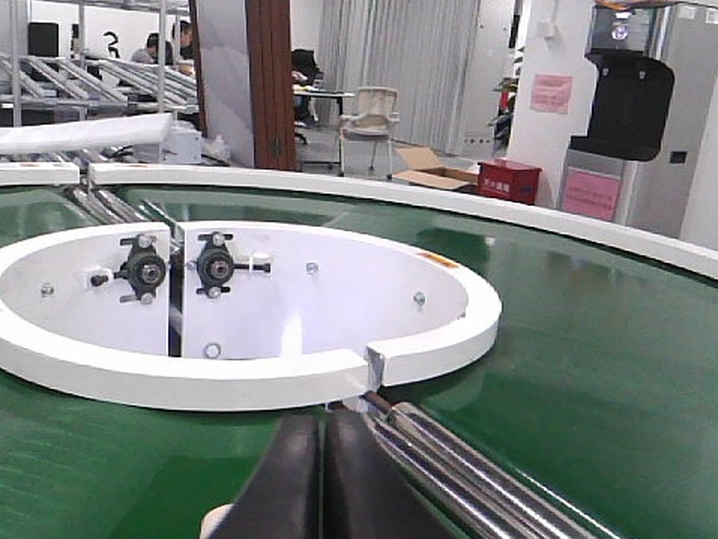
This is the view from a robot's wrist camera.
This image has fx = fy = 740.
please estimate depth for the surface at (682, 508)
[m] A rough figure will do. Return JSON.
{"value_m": 0.60}
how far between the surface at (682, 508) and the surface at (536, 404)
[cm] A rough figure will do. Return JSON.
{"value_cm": 18}
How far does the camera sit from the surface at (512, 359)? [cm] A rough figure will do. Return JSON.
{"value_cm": 86}
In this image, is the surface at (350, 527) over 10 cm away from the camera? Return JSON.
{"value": false}
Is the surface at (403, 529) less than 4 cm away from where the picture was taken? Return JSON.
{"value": false}
